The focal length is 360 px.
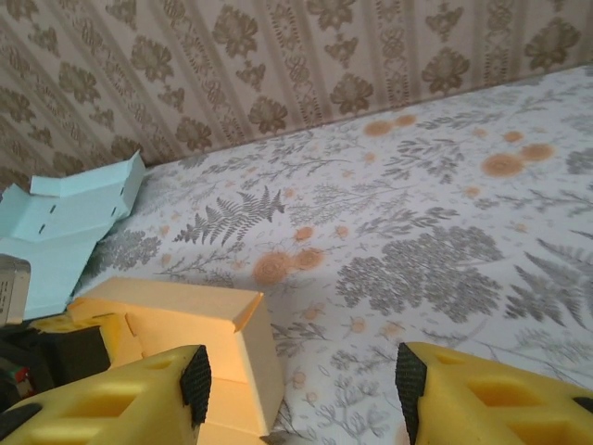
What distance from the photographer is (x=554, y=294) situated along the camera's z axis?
290mm

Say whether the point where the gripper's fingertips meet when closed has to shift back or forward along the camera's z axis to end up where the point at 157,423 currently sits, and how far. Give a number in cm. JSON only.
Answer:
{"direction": "back", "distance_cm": 3.2}

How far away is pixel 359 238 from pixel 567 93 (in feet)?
1.11

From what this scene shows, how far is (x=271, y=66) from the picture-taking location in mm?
548

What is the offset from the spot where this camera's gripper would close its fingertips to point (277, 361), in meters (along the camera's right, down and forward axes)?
(-0.018, 0.073, 0.189)

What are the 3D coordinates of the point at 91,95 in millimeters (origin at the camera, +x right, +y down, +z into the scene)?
(-348, -211, 600)

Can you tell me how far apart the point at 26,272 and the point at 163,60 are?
1.409 feet

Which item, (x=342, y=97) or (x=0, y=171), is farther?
(x=0, y=171)

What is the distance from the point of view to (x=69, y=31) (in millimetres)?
529

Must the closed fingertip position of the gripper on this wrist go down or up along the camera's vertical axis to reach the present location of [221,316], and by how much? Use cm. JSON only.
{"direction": "down", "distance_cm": 2.6}

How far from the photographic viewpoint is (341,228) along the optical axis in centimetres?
41.1

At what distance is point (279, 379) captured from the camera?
286mm

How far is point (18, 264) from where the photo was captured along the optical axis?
0.22m

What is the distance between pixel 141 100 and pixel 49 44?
0.14 m

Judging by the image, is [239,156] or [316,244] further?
[239,156]

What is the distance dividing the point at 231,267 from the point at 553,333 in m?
0.31

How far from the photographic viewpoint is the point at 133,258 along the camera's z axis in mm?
484

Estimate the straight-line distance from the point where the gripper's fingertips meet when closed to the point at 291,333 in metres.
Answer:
0.25

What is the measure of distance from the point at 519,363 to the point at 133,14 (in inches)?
24.11

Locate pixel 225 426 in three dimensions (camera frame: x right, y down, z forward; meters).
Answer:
(-0.058, 0.160, 0.281)

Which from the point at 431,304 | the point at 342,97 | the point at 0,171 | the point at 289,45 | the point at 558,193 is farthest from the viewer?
the point at 0,171

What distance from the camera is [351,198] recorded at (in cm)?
44.0

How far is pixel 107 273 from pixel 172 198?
0.14 metres

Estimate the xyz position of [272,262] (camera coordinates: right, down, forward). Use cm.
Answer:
(-2.9, 4.5, 40.5)

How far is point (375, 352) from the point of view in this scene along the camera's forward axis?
30.1cm

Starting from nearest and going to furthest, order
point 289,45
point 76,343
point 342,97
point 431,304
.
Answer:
point 76,343 → point 431,304 → point 289,45 → point 342,97
